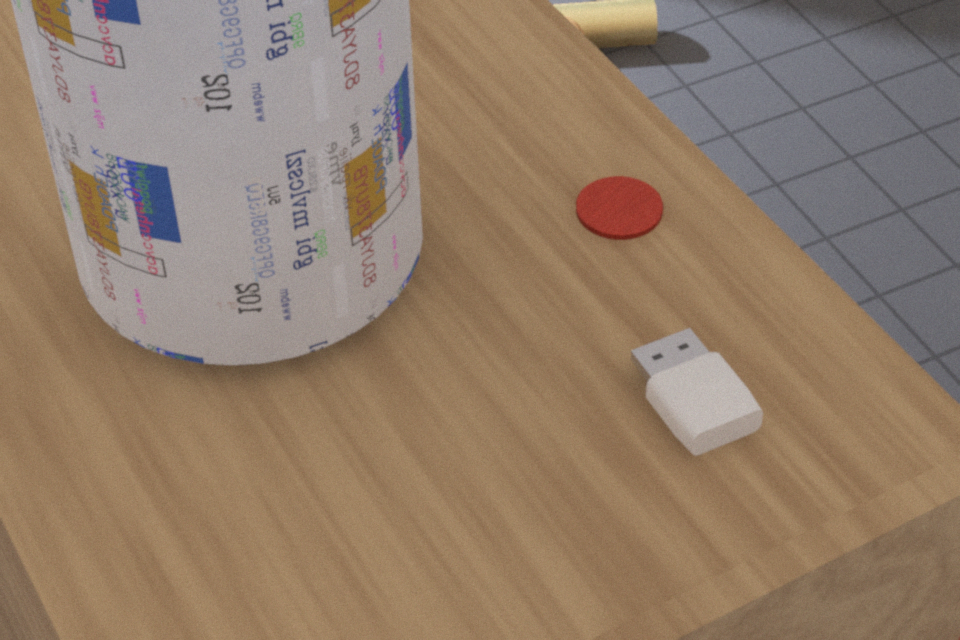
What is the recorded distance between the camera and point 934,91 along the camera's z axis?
1.061 meters

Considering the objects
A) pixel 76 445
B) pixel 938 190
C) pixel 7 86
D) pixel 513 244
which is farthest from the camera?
pixel 938 190

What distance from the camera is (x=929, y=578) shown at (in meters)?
0.374

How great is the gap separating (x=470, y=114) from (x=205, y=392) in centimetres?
10.4

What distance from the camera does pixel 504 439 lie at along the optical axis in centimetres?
37.0

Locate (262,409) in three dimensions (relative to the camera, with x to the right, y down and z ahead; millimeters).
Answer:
(-45, 18, 377)

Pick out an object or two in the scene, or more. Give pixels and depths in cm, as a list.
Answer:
- coin (619, 208): 41.4 cm

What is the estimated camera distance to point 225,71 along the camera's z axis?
324 mm

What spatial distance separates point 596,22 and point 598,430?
73.4cm

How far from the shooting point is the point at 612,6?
108.0 centimetres

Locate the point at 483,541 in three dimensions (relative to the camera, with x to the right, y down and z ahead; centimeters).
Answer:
(0.1, 4.2, 35.2)

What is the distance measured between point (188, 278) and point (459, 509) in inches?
2.74

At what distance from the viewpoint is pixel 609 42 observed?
1.084 meters

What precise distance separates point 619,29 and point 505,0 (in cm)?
61.6

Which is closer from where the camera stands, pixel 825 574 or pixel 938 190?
pixel 825 574

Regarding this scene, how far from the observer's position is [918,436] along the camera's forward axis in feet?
1.208

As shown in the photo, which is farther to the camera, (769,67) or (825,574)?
(769,67)

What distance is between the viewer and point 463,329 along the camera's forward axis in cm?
39.1
